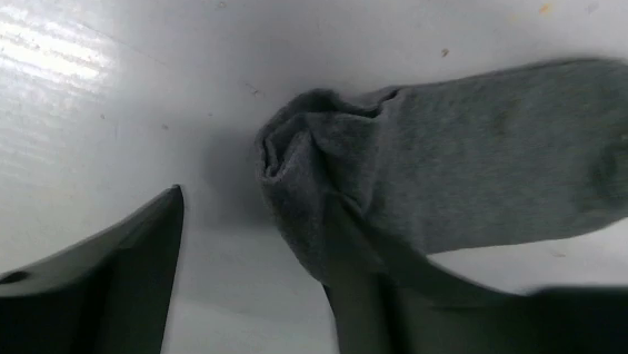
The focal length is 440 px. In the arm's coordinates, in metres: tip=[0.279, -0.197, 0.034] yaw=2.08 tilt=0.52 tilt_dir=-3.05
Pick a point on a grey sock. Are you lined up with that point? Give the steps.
Grey sock: at (512, 156)
Going straight down, the gripper lands at: (241, 166)
Gap right in the picture ≈ 0.120 m
Gap up in the picture ≈ -0.003 m
Picture right, in the arm's axes = (cos(yaw), sin(yaw)) = (cos(2.08), sin(2.08)) = (-0.487, 0.873)
Picture up, in the arm's axes = (-sin(yaw), cos(yaw)) = (-0.873, -0.487)
Move = gap right × picture right + gap up × picture up = 0.120 × (-0.487, 0.873) + (-0.003) × (-0.873, -0.487) = (-0.056, 0.106) m
New position = tip + move = (0.279, -0.197) + (-0.056, 0.106) = (0.223, -0.091) m
Length of the move = √((-0.056)² + 0.106²) = 0.120 m
Lined up (within 0.02 m)? 0.120 ≥ 0.02, so no
